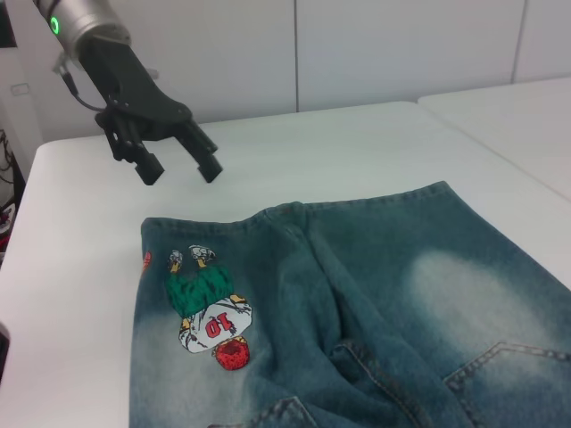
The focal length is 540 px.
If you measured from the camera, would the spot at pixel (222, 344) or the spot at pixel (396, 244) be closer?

the spot at pixel (222, 344)

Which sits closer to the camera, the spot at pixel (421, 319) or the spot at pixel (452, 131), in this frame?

the spot at pixel (421, 319)

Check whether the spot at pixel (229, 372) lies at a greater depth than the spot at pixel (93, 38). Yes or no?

no

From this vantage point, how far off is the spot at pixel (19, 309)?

452 mm

